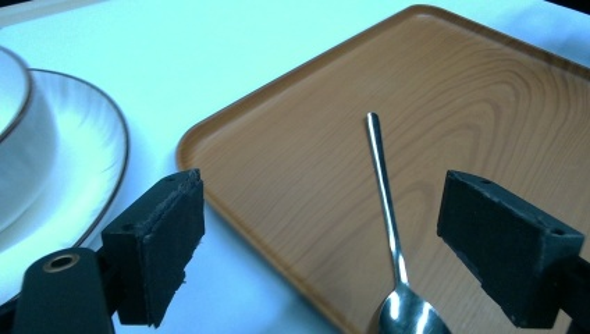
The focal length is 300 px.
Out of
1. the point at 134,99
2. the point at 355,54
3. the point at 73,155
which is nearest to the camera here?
the point at 73,155

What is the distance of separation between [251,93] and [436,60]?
208mm

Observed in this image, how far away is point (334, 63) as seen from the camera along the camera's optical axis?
0.297m

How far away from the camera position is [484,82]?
0.300 metres

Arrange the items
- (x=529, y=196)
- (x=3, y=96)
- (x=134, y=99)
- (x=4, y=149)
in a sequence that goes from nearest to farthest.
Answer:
1. (x=4, y=149)
2. (x=3, y=96)
3. (x=529, y=196)
4. (x=134, y=99)

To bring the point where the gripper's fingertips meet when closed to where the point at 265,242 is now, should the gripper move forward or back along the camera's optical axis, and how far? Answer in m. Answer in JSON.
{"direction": "forward", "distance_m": 0.059}

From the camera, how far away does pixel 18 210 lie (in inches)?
5.32

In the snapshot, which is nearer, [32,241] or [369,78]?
[32,241]

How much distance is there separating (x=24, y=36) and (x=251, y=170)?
10.56 inches

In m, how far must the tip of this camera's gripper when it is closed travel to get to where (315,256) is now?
0.071

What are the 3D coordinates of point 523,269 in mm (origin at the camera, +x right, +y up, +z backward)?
(52, -23, -68)

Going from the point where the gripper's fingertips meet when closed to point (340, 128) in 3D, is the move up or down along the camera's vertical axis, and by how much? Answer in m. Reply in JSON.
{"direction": "up", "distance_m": 0.038}

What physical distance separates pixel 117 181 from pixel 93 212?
0.087 ft

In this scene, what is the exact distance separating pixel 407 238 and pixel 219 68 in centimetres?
21.8

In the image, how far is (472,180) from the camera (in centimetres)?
8.7

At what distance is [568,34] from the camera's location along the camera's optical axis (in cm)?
39.4

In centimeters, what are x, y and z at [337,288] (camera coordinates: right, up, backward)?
(2.2, -6.4, -16.0)

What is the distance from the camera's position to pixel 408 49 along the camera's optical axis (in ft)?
1.075

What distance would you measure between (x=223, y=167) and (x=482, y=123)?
0.720 feet

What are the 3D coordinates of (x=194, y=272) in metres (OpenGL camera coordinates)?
(-0.054, -0.056, -0.161)

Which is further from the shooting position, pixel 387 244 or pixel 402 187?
pixel 402 187

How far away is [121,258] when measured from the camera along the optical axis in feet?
0.208

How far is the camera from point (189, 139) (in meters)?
0.208

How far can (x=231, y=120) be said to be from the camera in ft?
0.760

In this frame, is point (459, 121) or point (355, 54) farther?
point (355, 54)

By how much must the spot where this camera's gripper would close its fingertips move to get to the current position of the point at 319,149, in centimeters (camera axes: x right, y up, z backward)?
(0.8, 2.0, -10.9)

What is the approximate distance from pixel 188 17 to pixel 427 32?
0.915ft
